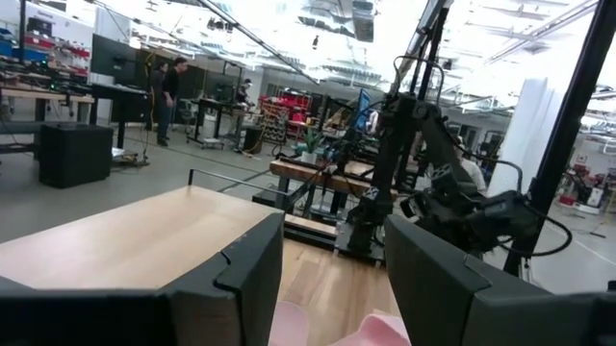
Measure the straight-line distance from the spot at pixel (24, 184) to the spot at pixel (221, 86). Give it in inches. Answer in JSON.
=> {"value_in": 131.1}
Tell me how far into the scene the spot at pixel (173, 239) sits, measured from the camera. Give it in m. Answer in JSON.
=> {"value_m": 0.385}
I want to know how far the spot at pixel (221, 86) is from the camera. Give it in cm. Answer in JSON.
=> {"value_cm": 554.4}
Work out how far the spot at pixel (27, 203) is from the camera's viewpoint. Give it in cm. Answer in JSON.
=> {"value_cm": 252.0}
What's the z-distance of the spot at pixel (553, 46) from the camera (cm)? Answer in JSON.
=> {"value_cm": 420.5}
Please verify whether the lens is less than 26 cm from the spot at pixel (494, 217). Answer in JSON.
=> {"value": false}
